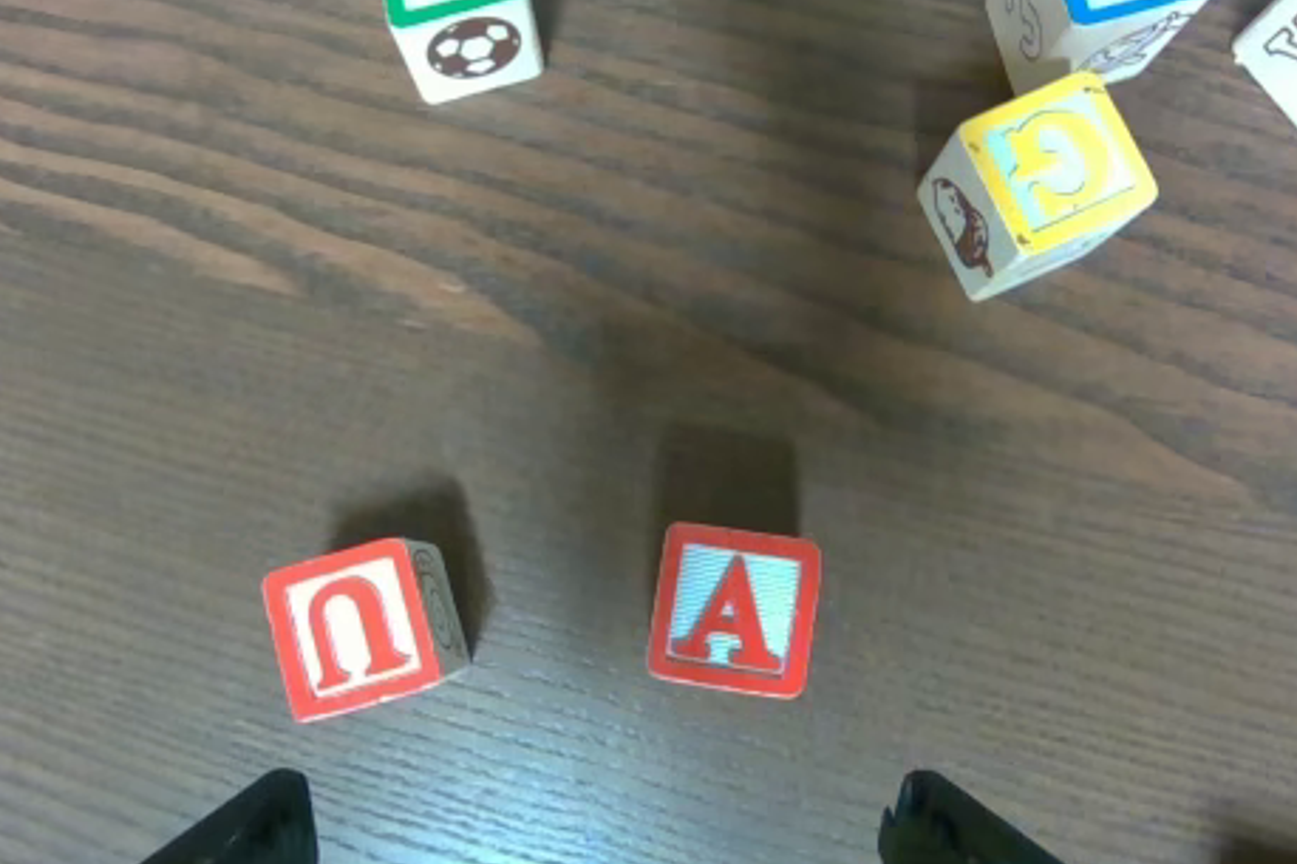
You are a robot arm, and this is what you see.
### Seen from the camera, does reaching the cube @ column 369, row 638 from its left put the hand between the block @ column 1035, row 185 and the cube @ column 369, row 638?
No.

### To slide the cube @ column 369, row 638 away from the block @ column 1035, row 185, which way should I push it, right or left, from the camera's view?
Left.

